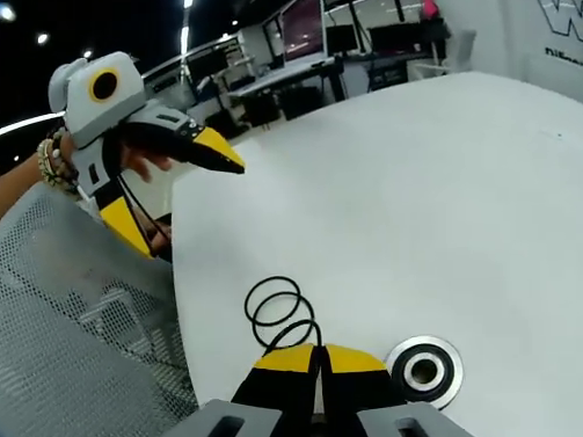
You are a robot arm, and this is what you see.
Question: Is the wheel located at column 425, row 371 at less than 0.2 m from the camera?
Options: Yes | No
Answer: Yes

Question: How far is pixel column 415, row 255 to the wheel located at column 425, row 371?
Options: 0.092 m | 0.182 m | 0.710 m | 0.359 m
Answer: 0.092 m

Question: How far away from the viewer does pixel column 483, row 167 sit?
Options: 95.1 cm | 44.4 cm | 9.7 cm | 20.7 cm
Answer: 20.7 cm

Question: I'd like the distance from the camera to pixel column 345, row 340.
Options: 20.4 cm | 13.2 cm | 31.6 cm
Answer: 13.2 cm

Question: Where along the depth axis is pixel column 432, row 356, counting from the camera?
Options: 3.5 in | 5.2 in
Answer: 3.5 in

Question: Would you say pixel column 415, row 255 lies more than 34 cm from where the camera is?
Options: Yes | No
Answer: No

